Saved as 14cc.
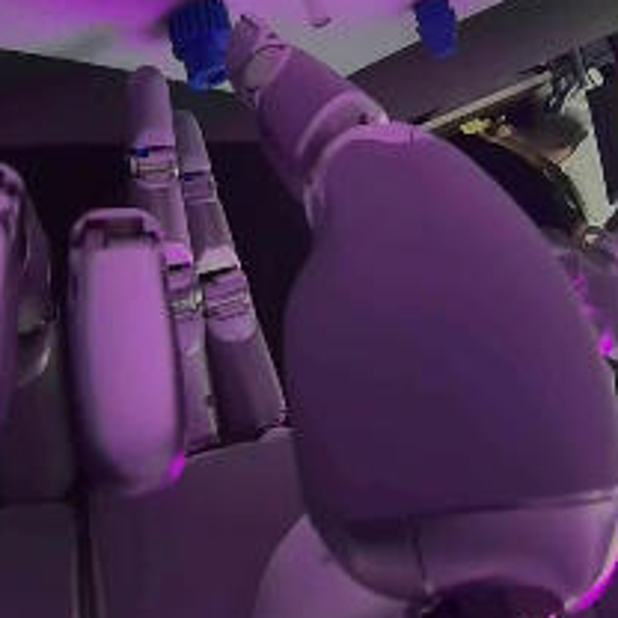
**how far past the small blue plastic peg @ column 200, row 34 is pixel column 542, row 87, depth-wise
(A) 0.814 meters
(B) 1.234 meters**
B

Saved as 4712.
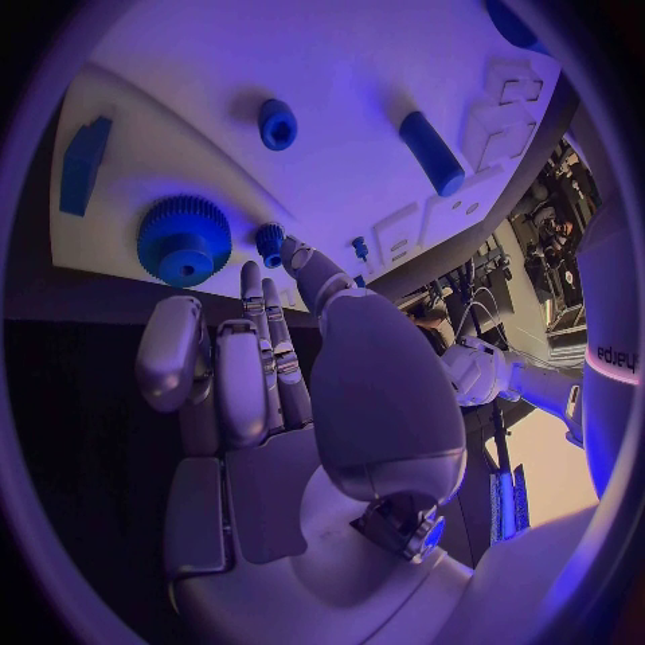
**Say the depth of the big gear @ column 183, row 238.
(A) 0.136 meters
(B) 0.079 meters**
B

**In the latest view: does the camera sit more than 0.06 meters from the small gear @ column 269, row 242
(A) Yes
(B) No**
A

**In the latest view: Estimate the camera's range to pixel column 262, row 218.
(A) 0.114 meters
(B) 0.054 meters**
A

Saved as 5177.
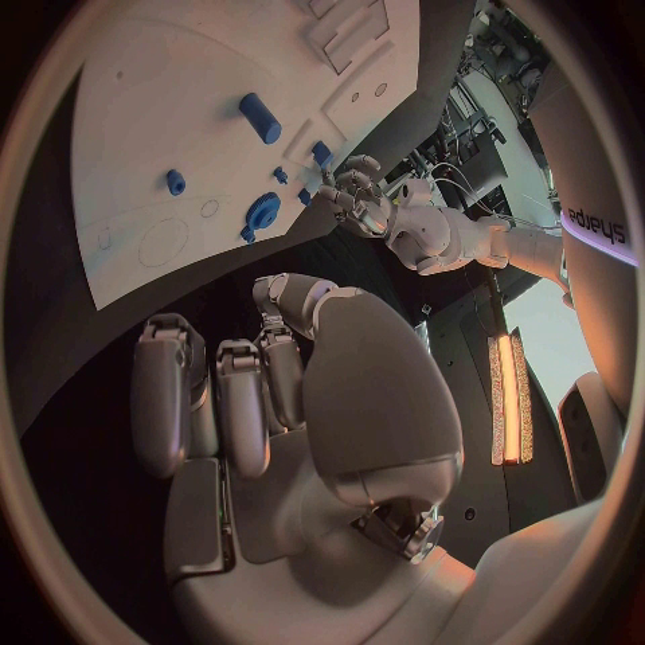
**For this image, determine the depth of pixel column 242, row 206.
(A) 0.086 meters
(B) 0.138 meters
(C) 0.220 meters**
C

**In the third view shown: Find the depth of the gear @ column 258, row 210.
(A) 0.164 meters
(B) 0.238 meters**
B

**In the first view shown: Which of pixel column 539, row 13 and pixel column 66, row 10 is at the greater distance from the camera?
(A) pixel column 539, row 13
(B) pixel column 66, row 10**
A

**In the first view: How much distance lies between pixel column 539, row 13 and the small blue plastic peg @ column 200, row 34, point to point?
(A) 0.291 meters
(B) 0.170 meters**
A

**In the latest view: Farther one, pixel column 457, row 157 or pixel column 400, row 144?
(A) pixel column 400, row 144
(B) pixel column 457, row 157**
B

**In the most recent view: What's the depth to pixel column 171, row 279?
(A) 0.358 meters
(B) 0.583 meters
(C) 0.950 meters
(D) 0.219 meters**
D

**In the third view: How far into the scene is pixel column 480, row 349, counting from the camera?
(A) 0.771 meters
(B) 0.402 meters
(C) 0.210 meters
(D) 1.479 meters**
D

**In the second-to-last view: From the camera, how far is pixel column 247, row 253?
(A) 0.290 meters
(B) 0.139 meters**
B

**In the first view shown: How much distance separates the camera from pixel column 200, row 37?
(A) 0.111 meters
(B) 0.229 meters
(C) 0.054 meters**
A

